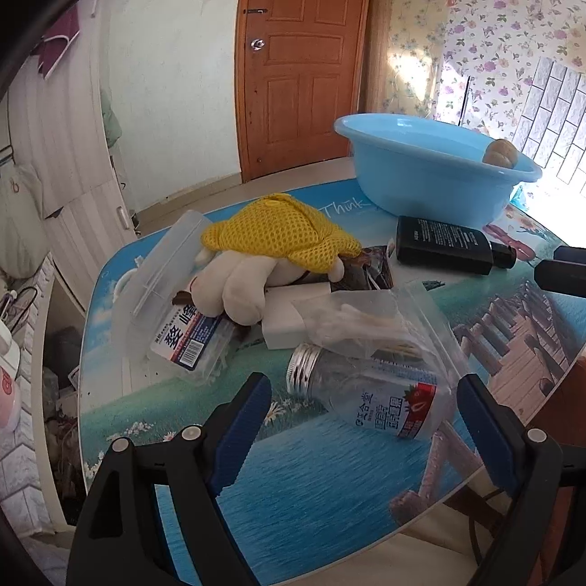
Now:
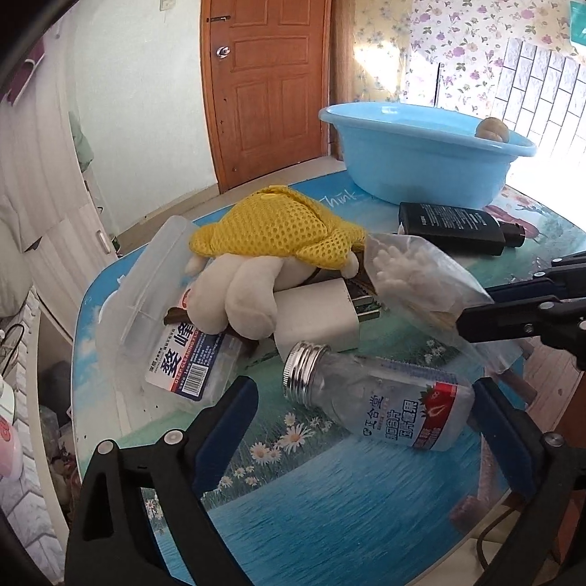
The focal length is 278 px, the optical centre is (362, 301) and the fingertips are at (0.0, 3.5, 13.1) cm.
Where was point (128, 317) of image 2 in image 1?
[142, 294]
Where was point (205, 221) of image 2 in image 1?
[218, 216]
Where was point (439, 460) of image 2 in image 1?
[389, 453]
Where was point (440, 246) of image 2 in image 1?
[429, 261]
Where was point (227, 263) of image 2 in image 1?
[229, 259]
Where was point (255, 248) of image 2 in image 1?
[254, 248]
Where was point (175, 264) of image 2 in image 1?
[187, 253]
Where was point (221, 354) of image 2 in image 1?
[216, 334]
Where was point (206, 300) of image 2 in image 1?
[207, 289]
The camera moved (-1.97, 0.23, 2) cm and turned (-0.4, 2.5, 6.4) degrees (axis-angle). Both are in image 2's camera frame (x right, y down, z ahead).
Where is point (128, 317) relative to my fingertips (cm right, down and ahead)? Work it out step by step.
Match in image 1: (142, 294)
Lens distortion: too large to triangulate
Depth ≈ 10.1 cm
Right of the camera ≈ -11.6 cm
Down from the camera ≈ 0.8 cm
Offset = (right, down, depth) − fingertips = (-11.6, 0.8, 10.1) − (0.0, 3.5, 13.1) = (-11.6, -2.7, -3.0) cm
Would the fingertips close on that exact spot? no
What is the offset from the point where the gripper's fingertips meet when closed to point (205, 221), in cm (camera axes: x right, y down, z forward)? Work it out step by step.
Match in image 1: (218, 216)
Lens distortion: too large to triangulate
Depth ≈ 26.0 cm
Right of the camera ≈ -17.3 cm
Down from the camera ≈ -8.8 cm
Offset = (right, down, depth) − fingertips = (-17.3, -8.8, 26.0) − (0.0, 3.5, 13.1) = (-17.3, -12.3, 12.9) cm
Would the fingertips close on that exact spot? no
